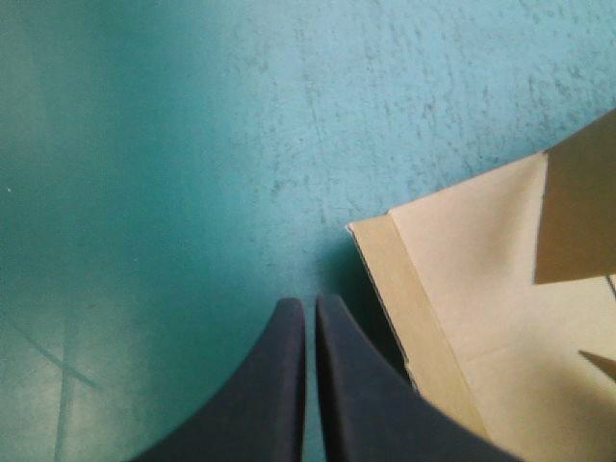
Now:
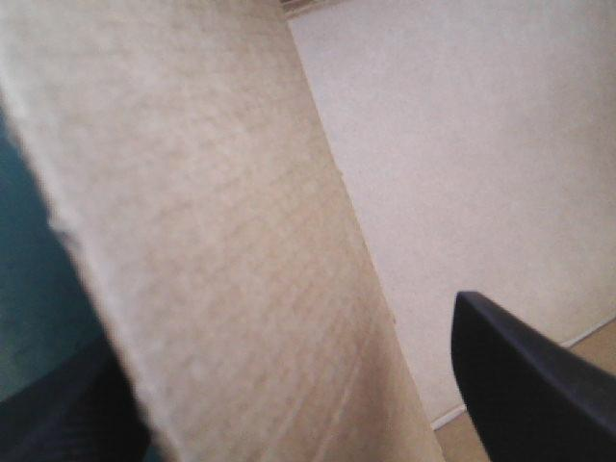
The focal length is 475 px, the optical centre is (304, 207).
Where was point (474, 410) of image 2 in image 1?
on the gripper
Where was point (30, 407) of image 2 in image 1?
on the gripper
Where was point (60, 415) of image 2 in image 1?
on the gripper
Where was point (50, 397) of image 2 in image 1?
on the gripper
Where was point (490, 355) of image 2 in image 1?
on the gripper
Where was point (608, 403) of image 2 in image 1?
on the gripper
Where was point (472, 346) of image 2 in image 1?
on the gripper
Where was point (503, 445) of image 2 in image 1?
on the gripper
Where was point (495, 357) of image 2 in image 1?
on the gripper
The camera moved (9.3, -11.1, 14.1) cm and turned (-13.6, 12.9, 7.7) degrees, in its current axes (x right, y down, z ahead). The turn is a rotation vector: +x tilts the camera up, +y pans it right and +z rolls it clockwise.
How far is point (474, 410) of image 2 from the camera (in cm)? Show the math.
Same point in image 1: it moves with the camera, so can't triangulate
Estimated depth ~ 10.7 cm
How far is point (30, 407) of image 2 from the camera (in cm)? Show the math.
Same point in image 1: it moves with the camera, so can't triangulate
Estimated depth ~ 7.4 cm
